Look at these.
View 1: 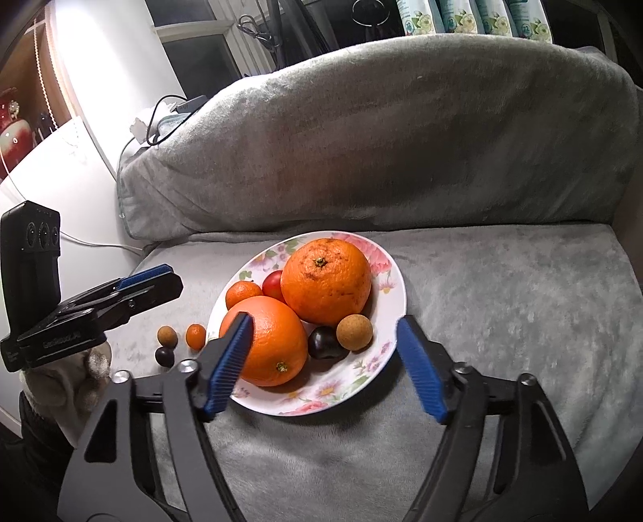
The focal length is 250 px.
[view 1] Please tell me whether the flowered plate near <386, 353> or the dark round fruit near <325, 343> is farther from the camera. The dark round fruit, it's more distant.
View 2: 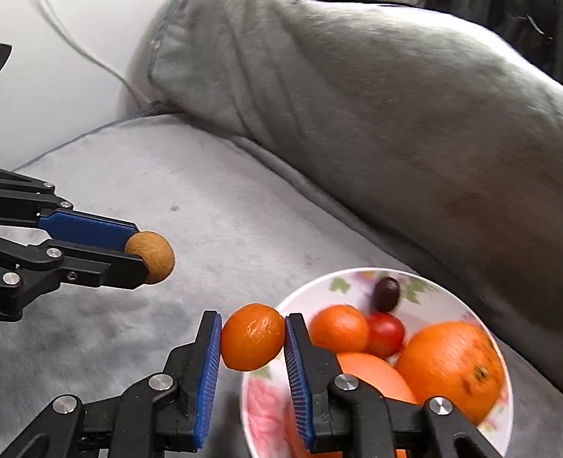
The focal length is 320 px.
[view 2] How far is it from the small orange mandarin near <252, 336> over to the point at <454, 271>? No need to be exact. Around 20 cm.
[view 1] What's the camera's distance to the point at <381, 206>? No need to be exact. The depth is 25 cm.
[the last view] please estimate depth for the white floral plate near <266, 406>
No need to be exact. Around 15 cm.
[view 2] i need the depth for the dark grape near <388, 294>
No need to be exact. Estimated at 19 cm.
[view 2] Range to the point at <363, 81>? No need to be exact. About 22 cm.
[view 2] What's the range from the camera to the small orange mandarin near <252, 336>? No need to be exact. Somewhere near 11 cm.
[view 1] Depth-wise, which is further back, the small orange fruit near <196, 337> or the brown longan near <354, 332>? The small orange fruit is further.
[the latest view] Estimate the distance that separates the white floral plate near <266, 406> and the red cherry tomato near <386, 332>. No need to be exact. That's roughly 8 cm.
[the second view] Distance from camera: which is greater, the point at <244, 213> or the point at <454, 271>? That would be the point at <244, 213>.
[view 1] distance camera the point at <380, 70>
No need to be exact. The depth is 15 cm.
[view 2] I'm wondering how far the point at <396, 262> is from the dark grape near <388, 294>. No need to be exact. Around 8 cm, point to point.
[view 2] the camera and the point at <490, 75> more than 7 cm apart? yes
